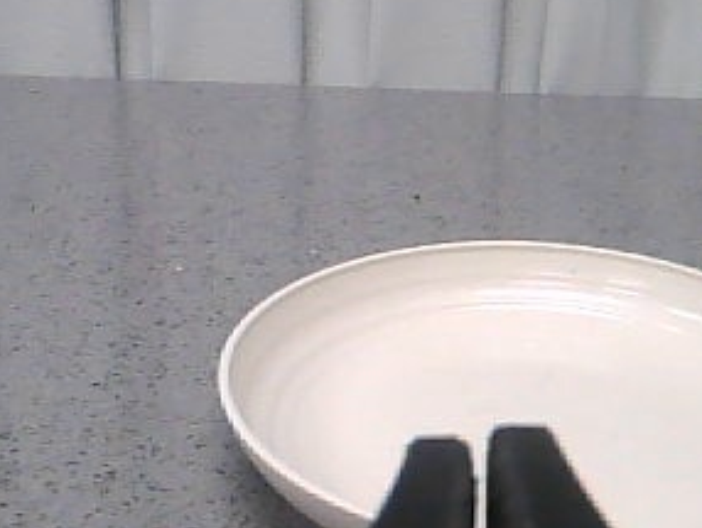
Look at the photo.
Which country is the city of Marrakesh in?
Marrakesh is in Morocco.
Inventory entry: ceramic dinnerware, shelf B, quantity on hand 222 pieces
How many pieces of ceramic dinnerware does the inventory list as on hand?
222 pieces
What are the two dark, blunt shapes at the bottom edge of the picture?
They look like the fingers of the gripper.
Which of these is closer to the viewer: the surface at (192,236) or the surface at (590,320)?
The surface at (590,320)
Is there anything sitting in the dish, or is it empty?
The dish looks empty.
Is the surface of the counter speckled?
Yes, it is.
